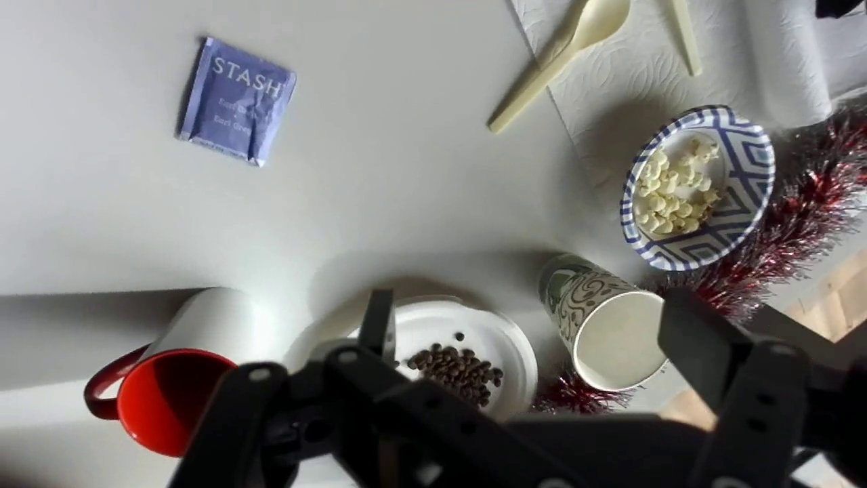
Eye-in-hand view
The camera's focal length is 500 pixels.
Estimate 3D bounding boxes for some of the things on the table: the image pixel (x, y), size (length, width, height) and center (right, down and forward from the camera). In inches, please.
1. patterned paper bowl: [744, 173]; [5.6, 4.4, 2.1]; [8.9, -2.0, 17.4] in

